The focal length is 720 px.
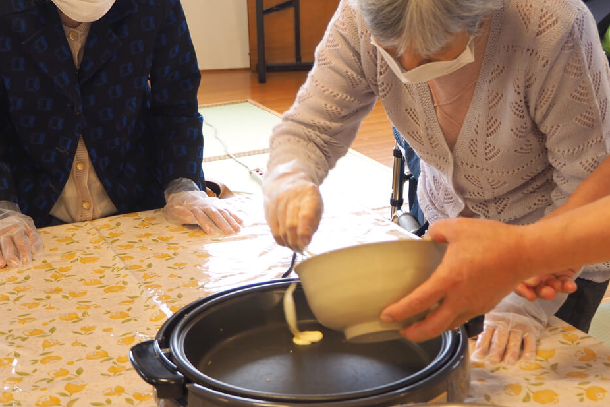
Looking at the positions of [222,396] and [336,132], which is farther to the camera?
[336,132]

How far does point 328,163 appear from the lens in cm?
130

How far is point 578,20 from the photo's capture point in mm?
1073

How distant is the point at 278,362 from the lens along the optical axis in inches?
34.5

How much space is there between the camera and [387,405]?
2.28ft

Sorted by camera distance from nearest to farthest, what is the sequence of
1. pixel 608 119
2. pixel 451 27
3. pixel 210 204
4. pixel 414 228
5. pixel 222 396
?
pixel 222 396
pixel 451 27
pixel 608 119
pixel 210 204
pixel 414 228

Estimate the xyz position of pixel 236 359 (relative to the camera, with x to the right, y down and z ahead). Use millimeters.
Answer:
(-83, 190, 890)

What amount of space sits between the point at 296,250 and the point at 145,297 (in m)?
0.27

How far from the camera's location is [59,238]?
1398 millimetres

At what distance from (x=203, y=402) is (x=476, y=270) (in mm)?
300

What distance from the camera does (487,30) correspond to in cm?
112

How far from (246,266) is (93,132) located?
59 cm

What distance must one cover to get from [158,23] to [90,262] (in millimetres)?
622

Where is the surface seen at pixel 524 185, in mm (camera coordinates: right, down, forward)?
(394, -33, 1279)

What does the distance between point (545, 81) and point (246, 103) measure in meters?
3.95

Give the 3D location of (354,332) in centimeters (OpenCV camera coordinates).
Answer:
(5, 14, 77)

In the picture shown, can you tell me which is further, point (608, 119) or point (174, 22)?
point (174, 22)

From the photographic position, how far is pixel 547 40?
1.07 m

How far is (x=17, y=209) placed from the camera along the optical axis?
4.99ft

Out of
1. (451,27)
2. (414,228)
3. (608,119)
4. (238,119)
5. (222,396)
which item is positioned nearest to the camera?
(222,396)

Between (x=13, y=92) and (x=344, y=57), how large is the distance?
0.76 metres

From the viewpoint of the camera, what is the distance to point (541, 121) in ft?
3.76

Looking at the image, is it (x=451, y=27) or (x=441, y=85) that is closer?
(x=451, y=27)
